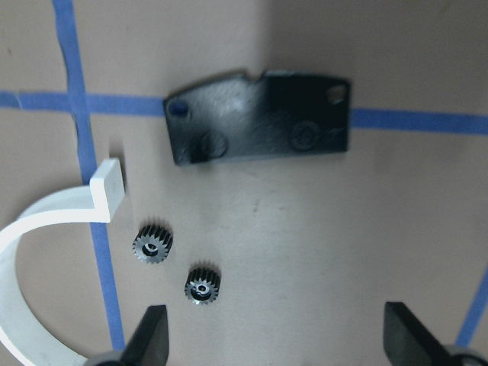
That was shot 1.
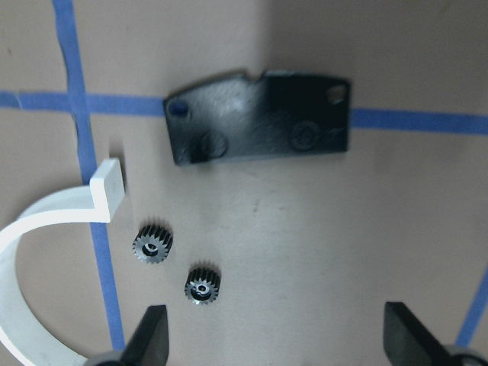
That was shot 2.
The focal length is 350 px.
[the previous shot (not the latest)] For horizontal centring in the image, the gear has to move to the right.
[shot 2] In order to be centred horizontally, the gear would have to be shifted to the right.
